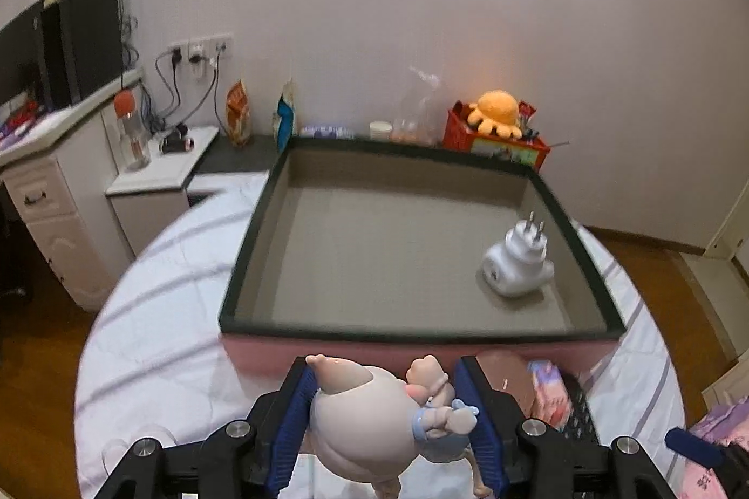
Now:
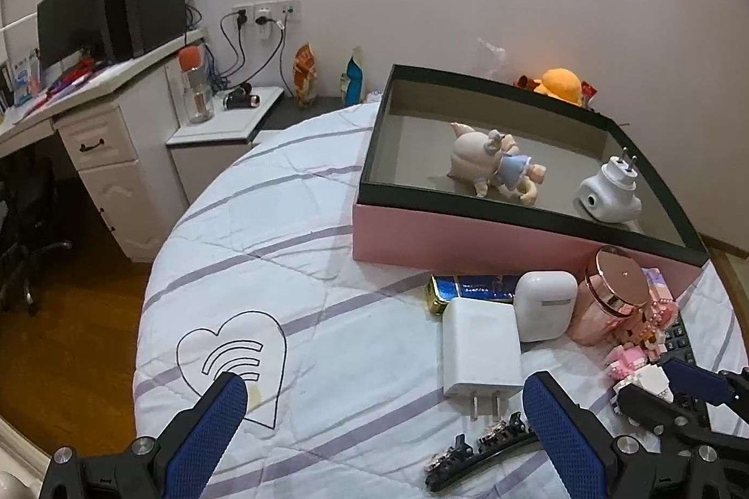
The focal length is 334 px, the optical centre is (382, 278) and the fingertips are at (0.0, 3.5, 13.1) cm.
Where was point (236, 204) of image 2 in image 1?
[138, 312]
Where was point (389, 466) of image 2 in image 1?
out of view
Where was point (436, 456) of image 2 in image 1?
out of view
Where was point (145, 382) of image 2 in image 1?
[84, 482]
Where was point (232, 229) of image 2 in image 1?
[134, 340]
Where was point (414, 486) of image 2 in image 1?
out of view
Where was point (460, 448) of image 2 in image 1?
out of view
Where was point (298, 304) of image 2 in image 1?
[189, 419]
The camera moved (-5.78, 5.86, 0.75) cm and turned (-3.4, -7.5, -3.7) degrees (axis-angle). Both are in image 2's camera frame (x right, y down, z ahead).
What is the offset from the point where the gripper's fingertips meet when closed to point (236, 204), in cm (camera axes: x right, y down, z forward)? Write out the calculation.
In image 1: (138, 312)
Lens distortion: too large to triangulate
Estimated depth ≈ 23.7 cm
Right of the camera ≈ -11.3 cm
Down from the camera ≈ -5.7 cm
From the fingertips = (right, down, depth) - fingertips = (-11.3, -5.7, 23.7) - (0.0, 3.5, 13.1) = (-11.3, -9.2, 10.6) cm
Is that point where the fingertips would close? no
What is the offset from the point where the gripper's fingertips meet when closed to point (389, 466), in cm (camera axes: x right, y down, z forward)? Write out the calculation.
In image 1: out of view, so can't triangulate
Estimated depth ≈ 13.8 cm
Right of the camera ≈ 0.4 cm
Down from the camera ≈ 8.8 cm
From the fingertips = (right, down, depth) - fingertips = (0.4, 8.8, 13.8) - (0.0, 3.5, 13.1) = (0.4, 5.3, 0.7) cm
Is that point where the fingertips would close? no
